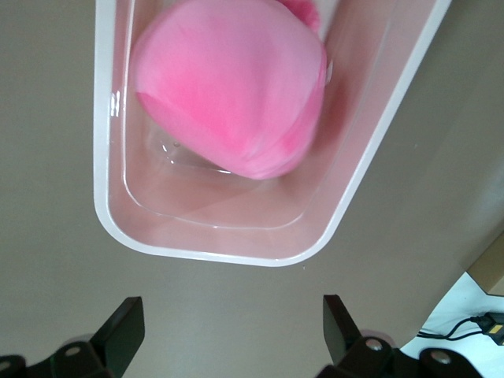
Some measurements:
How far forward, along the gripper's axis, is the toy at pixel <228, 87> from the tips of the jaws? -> Roughly 0.106 m ahead of the tips.
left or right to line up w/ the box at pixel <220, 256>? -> Left, I think.
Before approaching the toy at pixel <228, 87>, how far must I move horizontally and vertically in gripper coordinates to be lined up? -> To line the gripper up with the toy at pixel <228, 87> in its own frame, it should move 0.009 m to the left and 0.134 m up.
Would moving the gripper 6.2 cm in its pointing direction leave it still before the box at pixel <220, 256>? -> Yes
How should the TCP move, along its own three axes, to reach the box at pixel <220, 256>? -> You'd move 0.022 m to the left, 0.025 m down and 0.148 m forward.
